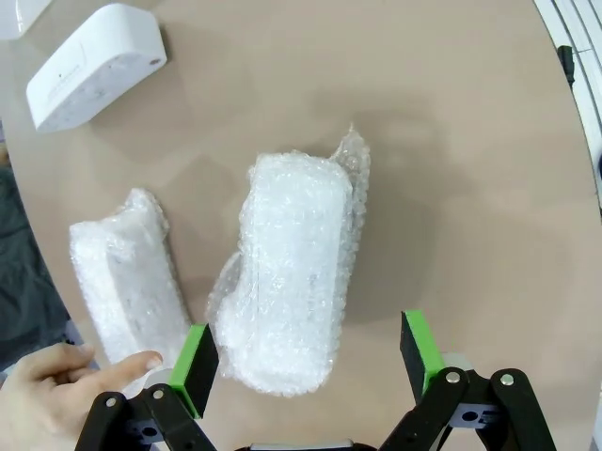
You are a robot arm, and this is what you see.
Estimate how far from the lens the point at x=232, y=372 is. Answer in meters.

0.22 m

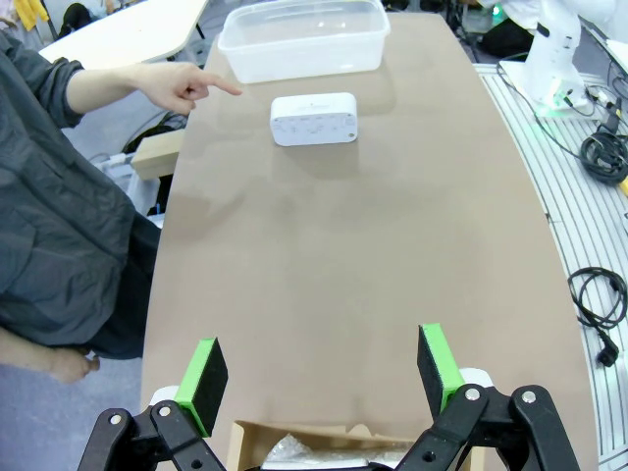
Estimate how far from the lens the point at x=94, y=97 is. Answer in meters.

0.47 m

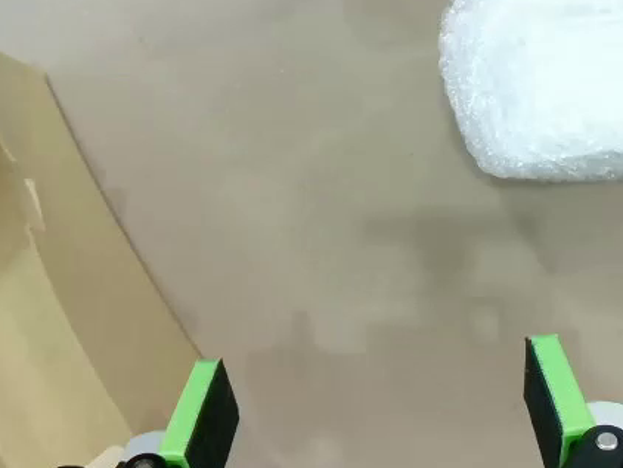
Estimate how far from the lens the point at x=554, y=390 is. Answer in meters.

0.11 m

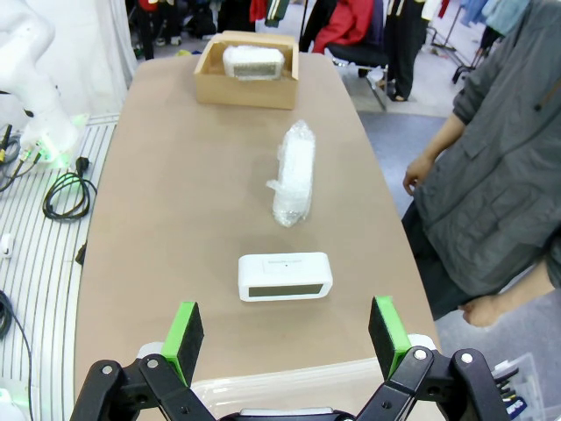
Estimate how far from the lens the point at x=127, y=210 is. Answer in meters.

0.56 m

